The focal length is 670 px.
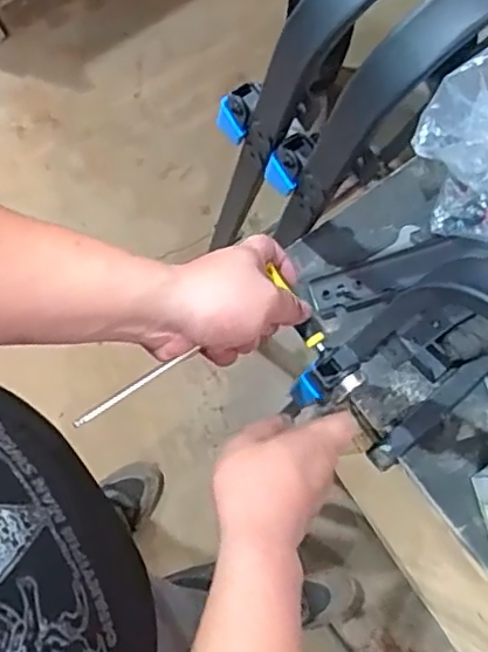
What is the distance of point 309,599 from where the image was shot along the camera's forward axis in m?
1.218

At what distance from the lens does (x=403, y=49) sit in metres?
0.374

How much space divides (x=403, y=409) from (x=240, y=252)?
25.8 cm

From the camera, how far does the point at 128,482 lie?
130.0 centimetres

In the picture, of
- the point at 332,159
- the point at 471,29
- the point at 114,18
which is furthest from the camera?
the point at 114,18

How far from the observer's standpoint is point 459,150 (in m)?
0.653

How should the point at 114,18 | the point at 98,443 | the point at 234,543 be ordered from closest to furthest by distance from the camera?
1. the point at 234,543
2. the point at 98,443
3. the point at 114,18

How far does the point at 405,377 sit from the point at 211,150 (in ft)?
3.353

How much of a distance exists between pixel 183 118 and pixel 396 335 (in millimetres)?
1236

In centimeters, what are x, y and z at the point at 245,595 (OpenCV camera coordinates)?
(0.1, 16.9, 41.5)

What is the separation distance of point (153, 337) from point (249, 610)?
0.181m

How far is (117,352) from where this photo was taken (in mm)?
1356

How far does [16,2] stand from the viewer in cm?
158.0

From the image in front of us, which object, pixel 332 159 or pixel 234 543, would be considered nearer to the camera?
pixel 234 543

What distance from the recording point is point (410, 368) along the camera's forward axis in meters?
0.639

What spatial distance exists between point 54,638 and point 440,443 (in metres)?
0.425

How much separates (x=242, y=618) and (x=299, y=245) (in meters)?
0.368

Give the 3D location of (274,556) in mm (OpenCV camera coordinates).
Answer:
(20, 150, 430)

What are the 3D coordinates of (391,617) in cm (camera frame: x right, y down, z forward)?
(30.1, 59.6, 135.8)

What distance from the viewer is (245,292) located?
43.7cm

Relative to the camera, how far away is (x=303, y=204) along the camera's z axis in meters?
0.589

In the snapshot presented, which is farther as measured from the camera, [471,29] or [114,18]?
[114,18]
